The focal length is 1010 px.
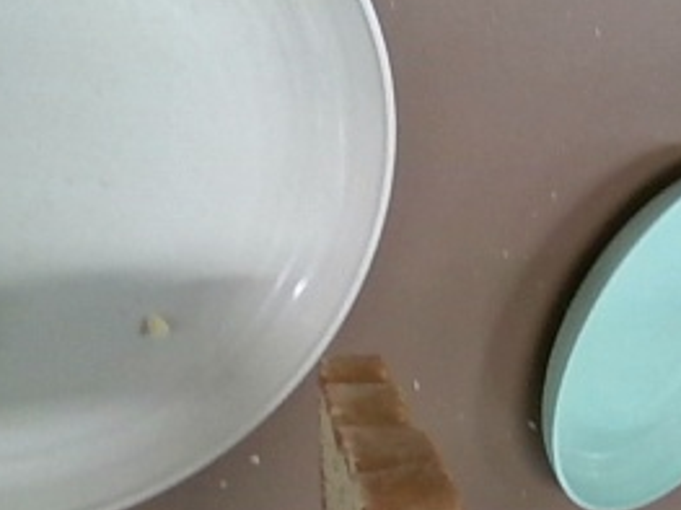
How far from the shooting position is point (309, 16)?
306 mm

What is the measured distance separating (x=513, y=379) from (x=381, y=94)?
192mm

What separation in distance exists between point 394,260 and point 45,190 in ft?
0.458

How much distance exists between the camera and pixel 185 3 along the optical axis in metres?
0.289

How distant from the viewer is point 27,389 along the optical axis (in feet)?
1.002

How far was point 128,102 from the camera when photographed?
0.290 metres

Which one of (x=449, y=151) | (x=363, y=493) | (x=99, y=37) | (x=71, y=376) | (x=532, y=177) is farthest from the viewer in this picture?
(x=532, y=177)

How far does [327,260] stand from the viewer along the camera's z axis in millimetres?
338

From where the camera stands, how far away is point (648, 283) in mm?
478

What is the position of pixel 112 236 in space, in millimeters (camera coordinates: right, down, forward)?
(-64, -4, 303)

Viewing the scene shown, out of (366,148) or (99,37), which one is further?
(366,148)

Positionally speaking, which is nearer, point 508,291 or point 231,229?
point 231,229

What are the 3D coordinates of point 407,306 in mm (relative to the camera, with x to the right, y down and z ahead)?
(27, 21, 396)

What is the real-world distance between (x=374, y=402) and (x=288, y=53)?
15.0cm

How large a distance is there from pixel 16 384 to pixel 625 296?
28.4 cm

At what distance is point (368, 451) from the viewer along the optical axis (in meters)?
0.168

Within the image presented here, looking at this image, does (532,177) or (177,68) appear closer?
(177,68)

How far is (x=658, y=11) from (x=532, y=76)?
2.78 inches

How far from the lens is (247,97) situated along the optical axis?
311mm

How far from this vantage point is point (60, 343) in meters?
0.307

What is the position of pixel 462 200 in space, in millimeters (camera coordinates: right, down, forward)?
(47, -21, 389)

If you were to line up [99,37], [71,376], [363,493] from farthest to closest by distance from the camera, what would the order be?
[71,376] → [99,37] → [363,493]

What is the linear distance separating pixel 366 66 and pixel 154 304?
97 mm
